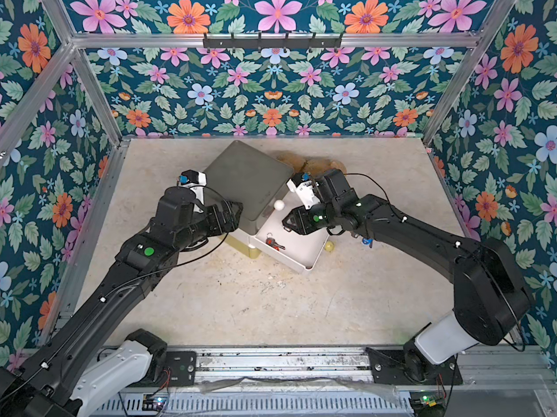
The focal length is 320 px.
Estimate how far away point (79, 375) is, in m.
0.437
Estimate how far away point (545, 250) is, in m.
0.775
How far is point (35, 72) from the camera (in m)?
0.834
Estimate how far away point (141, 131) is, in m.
1.248
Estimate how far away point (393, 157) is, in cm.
118.1
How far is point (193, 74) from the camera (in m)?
1.065
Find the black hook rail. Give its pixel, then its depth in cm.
(233, 42), 94.0 cm
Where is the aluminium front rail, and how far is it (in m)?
(241, 380), 0.740 m
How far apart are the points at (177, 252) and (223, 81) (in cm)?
68.3
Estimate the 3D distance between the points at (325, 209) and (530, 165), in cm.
54.2
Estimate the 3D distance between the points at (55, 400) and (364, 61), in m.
1.069
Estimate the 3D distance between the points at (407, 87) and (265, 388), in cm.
99.2
